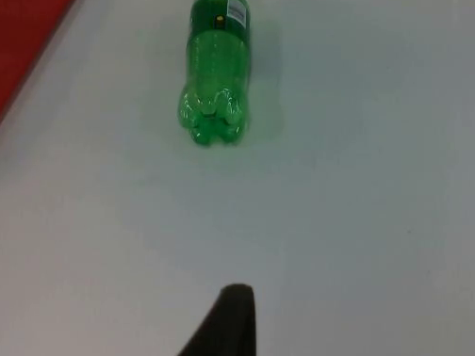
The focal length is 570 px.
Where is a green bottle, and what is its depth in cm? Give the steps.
Position in the image: (212, 106)
Opposite edges: (186, 52), (250, 55)
Apparent size = sqrt((250 - 186)^2 + (55 - 52)^2) = 64 px
Physical size ≈ 5.9 cm
Depth = focal length * physical size / apparent size = 570 * 5.9 / 64 = 52.5 cm
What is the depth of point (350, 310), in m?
0.413
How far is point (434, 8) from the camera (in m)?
0.645
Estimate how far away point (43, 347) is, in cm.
40.3
